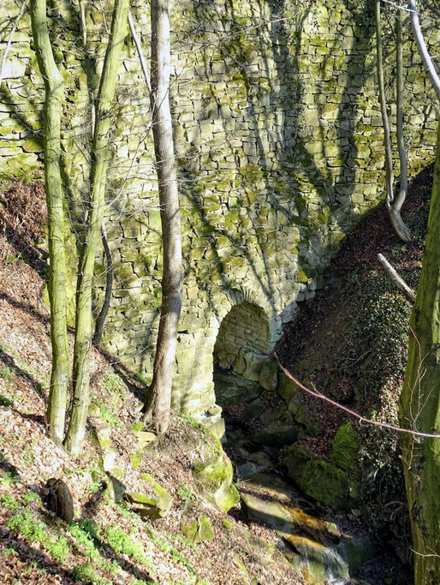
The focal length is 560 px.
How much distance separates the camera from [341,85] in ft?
37.7

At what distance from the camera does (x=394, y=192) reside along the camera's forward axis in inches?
474

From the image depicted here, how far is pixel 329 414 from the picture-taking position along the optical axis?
9684 millimetres

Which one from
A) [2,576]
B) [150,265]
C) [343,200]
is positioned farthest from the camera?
[343,200]

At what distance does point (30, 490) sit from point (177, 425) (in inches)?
142

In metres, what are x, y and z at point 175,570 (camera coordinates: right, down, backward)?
(-0.46, 2.91, -5.73)

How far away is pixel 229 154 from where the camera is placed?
10385 millimetres

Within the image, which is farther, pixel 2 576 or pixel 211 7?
pixel 211 7

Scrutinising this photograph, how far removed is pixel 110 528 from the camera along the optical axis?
551 cm

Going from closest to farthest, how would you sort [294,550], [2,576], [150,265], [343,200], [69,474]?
[2,576] < [69,474] < [294,550] < [150,265] < [343,200]

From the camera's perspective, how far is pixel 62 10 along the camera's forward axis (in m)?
8.64

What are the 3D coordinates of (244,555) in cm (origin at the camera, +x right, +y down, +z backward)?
(32, 340, -703)

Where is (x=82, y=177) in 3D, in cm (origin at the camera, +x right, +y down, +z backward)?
(-215, -180, -890)

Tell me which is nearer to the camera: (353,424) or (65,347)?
(65,347)

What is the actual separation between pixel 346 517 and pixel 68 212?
6311mm

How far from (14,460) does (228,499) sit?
369cm

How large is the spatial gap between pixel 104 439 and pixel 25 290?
2773 millimetres

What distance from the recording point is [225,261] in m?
10.3

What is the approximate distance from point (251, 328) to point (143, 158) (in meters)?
4.10

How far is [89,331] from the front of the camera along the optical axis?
19.4 ft

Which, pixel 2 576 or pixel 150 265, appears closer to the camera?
pixel 2 576

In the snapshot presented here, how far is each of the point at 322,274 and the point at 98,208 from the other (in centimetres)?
702

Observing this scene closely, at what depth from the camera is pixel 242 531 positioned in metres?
7.55
